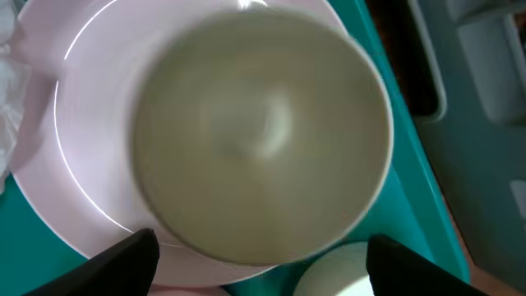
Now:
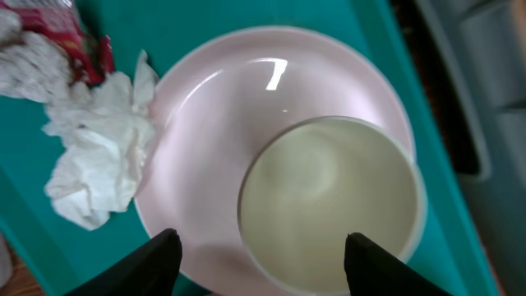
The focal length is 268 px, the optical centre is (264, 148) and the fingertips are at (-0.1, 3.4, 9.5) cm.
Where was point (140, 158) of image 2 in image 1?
[10, 117]
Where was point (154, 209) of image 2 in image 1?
[51, 188]
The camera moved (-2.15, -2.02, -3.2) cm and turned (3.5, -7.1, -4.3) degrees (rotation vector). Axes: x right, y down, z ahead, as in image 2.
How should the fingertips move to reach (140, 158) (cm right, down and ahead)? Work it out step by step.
Match in image 1: (10, 117)
Lens distortion: small
With the camera's turn undone = (10, 117) rotated by (-3.5, 7.1, 4.3) degrees = (70, 120)
Parallax in x = 70 - 140 = -70 px
Pixels from centre = 70 - 264 = -194 px
Depth = (focal length * move right - pixels from centre * move ahead) / parallax = (268 * (-2.15) - (-194) * (-3.2)) / (-70) = (-576.2 - 620.8) / (-70) = -1197 / (-70) = 17.1 cm
Right of the camera = (x - centre x) * depth / focal length = (140 - 264) * 17.1 / 268 = -7.9 cm
Down from the camera = (y - centre y) * depth / focal length = (158 - 148) * 17.1 / 268 = 0.6 cm
From the fingertips = (right, down, depth) - fingertips = (-7.9, 0.6, 17.1) - (-0.1, 3.4, 9.5) = (-7.8, -2.8, 7.6) cm
Would the fingertips close on that exact spot? no
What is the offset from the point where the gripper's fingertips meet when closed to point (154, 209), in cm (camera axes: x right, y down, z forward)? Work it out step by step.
Match in image 1: (51, 188)
Lens distortion: small
With the camera's turn undone = (51, 188) rotated by (-3.5, 7.1, 4.3) degrees = (96, 187)
Parallax in x = 96 - 154 = -58 px
Pixels from centre = 96 - 264 = -168 px
Depth = (focal length * move right - pixels from centre * move ahead) / parallax = (268 * (-2.15) - (-168) * (-3.2)) / (-58) = (-576.2 - 537.6) / (-58) = -1113.8 / (-58) = 19.2 cm
Right of the camera = (x - centre x) * depth / focal length = (154 - 264) * 19.2 / 268 = -7.9 cm
Down from the camera = (y - centre y) * depth / focal length = (209 - 148) * 19.2 / 268 = 4.4 cm
From the fingertips = (right, down, depth) - fingertips = (-7.9, 4.4, 19.2) - (-0.1, 3.4, 9.5) = (-7.8, 1.0, 9.7) cm
Would the fingertips close on that exact spot? no
